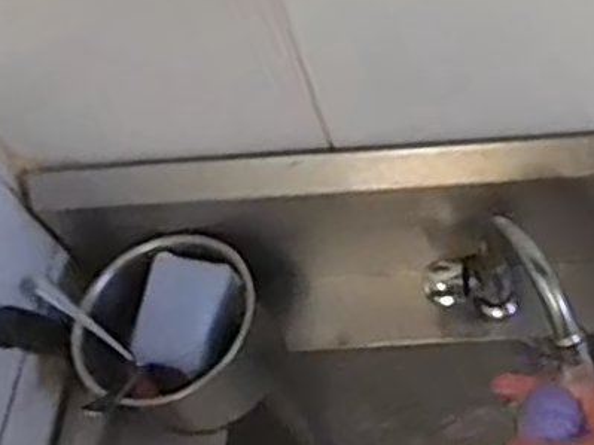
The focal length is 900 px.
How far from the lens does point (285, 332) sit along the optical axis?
0.900 m

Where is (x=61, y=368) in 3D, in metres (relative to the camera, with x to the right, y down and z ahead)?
(-0.200, 0.129, 0.871)

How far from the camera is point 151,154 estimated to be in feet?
2.724

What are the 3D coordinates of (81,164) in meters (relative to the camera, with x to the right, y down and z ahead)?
(-0.179, -0.051, 0.837)

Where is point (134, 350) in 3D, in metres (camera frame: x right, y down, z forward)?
(-0.137, 0.114, 0.856)

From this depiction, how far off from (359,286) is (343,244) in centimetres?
4.4

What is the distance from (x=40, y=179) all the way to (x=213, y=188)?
14.5cm

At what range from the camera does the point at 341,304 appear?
89.8cm

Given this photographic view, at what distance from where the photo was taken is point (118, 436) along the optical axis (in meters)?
0.869

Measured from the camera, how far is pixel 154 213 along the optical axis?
2.927 ft

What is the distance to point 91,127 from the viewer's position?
32.44 inches

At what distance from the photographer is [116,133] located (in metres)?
0.825

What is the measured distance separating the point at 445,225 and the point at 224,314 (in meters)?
0.211

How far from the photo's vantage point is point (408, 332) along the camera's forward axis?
2.902ft

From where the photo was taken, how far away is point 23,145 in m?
0.831

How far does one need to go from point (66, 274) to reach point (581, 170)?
49.5cm
